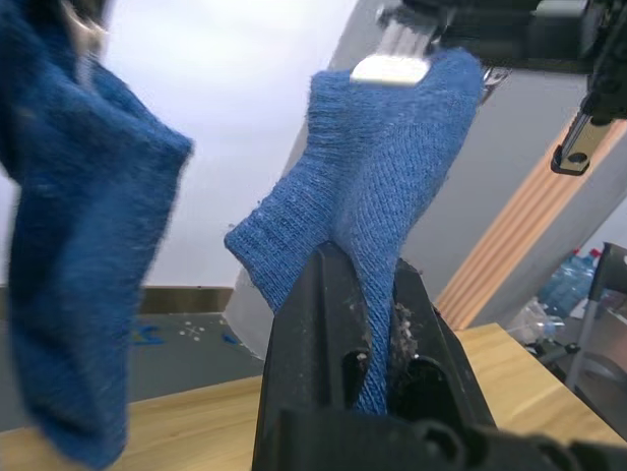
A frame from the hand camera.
Of pixel (308, 344) and pixel (574, 35), the camera is farther from pixel (574, 35).
From the camera's viewpoint, the farther of pixel (267, 274) and pixel (365, 236) is pixel (267, 274).
Relative to pixel (366, 280), pixel (297, 256) is further back by 1.4 inches.
Relative to the camera, pixel (582, 67) sits at a depth of 5.1 inches.
The estimated distance from pixel (297, 256) to pixel (267, 274) is 0.4 inches.
A straight line from pixel (365, 236) to pixel (582, 67) would be 4.3 inches long.
The estimated distance from pixel (308, 344) to pixel (366, 280) is 0.7 inches.
